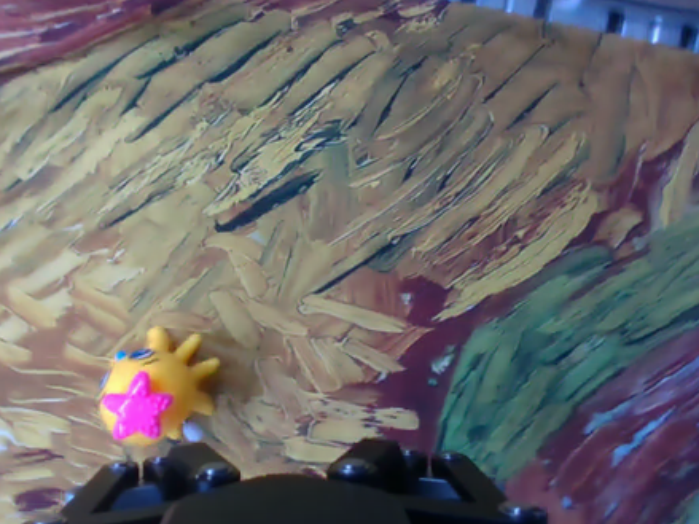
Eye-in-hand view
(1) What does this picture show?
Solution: It shows a yellow spiky toy with a pink star lying on a colourful brushstroke-patterned surface, just beyond a black gripper.
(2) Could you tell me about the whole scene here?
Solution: A small yellow spiky toy with a bright pink star sits on a surface covered in a painterly pattern of yellow, brown, green and dark red strokes. The black parts of a gripper reach in from the bottom edge. A pale bluish strip with dark gaps shows at the top right.
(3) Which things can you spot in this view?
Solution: I can spot a small yellow toy with stubby spikes and a pink star, a surface patterned with painted brushstrokes, and part of a black gripper.
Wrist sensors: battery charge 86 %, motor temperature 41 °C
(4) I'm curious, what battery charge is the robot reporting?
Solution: 86 %
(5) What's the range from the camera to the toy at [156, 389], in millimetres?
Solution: 332 mm
